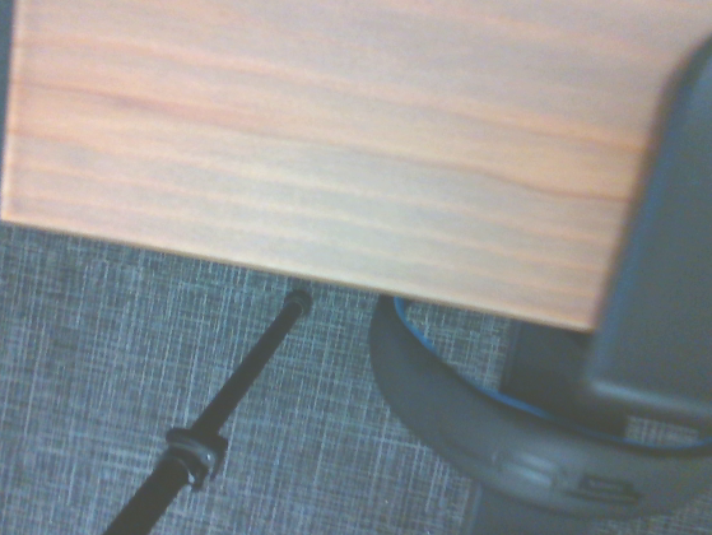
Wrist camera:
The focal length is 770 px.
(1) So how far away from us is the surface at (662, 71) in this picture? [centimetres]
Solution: roughly 13.2 cm
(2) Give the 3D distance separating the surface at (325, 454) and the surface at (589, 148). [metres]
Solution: roughly 0.837 m
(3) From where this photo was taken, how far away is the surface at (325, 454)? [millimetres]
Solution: roughly 931 mm
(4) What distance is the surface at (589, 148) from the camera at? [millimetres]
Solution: roughly 135 mm
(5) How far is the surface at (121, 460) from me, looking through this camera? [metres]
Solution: roughly 0.959 m
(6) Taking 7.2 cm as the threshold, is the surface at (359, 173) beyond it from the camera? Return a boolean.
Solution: true
